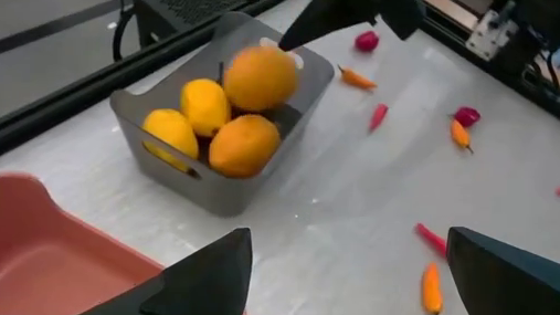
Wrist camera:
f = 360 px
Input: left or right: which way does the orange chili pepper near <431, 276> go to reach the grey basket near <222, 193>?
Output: left
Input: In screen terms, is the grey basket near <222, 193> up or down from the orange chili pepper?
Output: up
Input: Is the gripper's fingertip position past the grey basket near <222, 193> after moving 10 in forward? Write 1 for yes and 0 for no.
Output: 1
